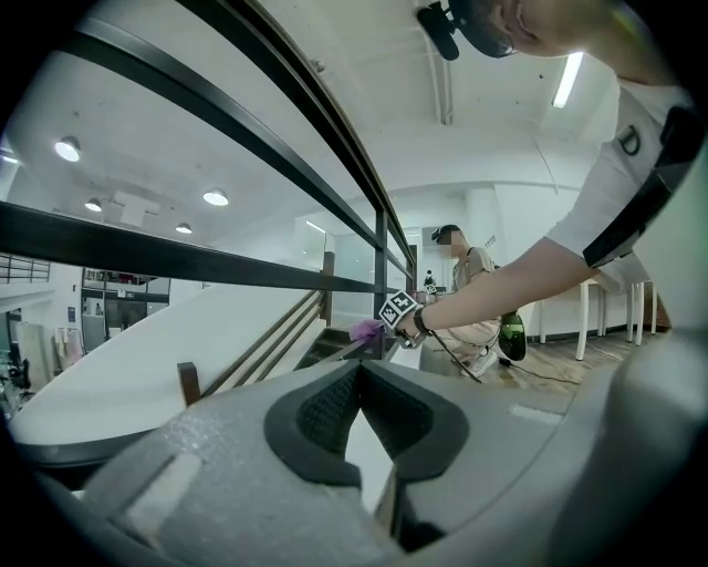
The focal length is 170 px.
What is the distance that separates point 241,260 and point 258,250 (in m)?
4.345

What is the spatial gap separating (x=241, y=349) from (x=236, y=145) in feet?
12.543

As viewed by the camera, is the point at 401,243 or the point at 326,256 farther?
the point at 326,256

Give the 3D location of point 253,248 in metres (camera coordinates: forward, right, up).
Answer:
(3.848, -2.610, 0.725)

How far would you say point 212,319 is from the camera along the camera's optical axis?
1198 millimetres

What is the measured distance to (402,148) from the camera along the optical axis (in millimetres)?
2282

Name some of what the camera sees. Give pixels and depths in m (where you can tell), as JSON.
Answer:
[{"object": "railing", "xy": [231, 122]}, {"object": "distant cloth", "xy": [365, 329], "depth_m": 0.596}]

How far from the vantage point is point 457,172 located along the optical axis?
1.900 metres

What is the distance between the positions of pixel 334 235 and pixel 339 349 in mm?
3570

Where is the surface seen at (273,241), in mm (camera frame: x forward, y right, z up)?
(3524, -1868, 796)

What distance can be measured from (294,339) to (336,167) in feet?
9.690

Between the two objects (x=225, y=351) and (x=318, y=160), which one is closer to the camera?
(x=225, y=351)

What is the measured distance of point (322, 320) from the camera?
2.562 metres

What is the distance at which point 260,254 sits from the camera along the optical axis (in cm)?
373.1

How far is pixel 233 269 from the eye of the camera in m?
0.144

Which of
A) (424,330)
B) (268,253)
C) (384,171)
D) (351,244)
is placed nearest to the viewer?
(424,330)

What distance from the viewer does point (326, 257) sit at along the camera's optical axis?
2.749 m

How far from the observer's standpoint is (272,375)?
1627 mm
